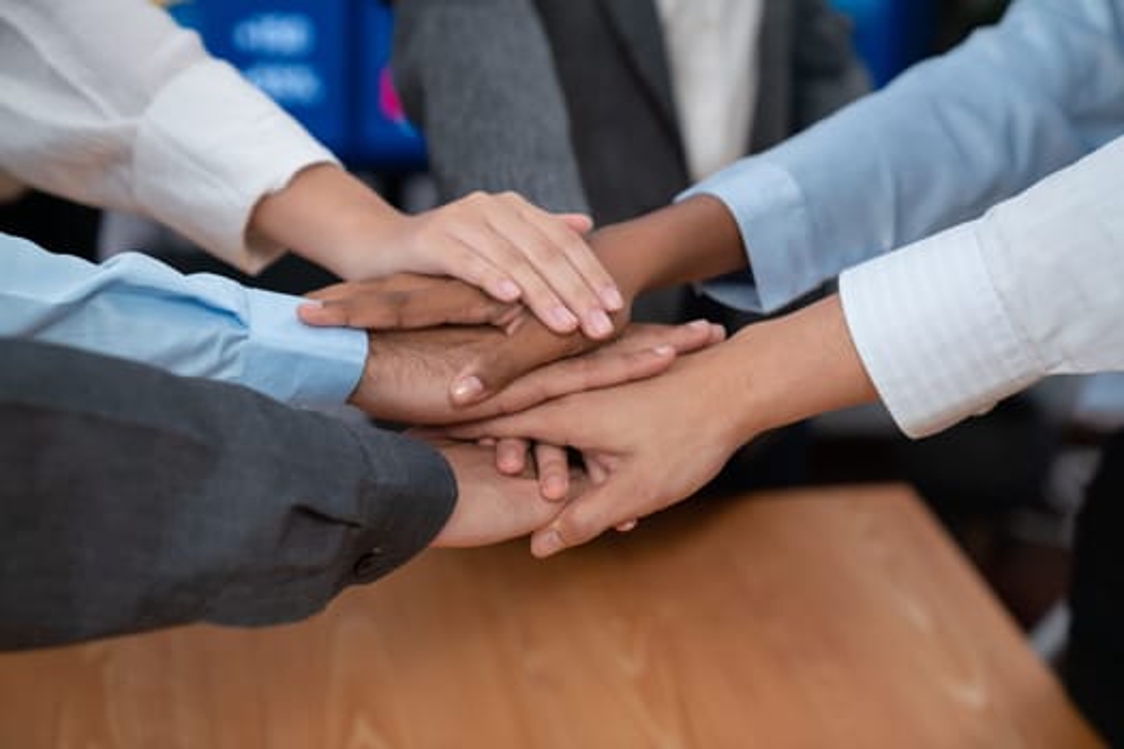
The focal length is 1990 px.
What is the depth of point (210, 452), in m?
0.941
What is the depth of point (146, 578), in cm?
92.8
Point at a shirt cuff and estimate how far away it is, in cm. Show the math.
Pixel: (936, 332)
Edges: (891, 253), (979, 411)
Span in the image = sqrt((979 - 891)**2 + (411 - 253)**2) = 181 px
Real span ~ 10.0 cm
Depth = focal length * real span / span in the image = 1990 * 10.0 / 181 = 109.9 cm
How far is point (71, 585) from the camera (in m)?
0.916
